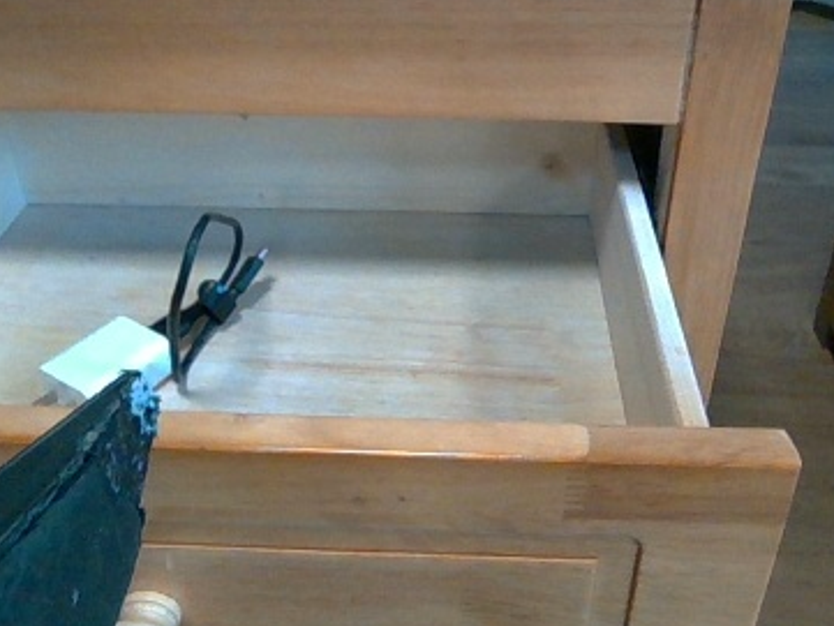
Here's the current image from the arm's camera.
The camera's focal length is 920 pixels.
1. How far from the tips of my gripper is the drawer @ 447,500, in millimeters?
164 mm
